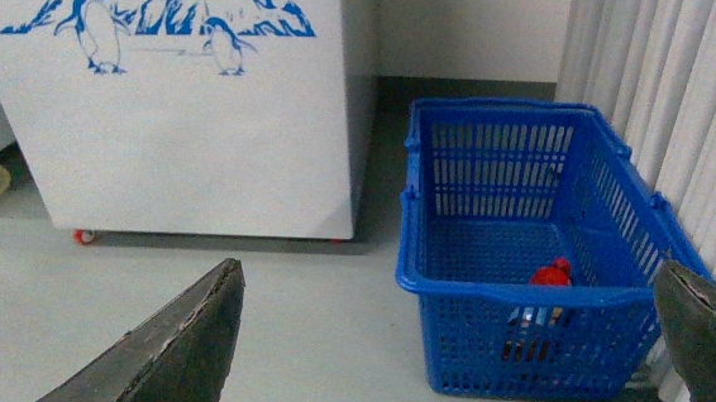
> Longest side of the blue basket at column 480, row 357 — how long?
474 millimeters
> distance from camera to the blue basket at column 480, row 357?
639 millimeters
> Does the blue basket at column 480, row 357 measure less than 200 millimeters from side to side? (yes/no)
No
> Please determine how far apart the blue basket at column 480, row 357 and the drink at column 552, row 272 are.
225 millimeters
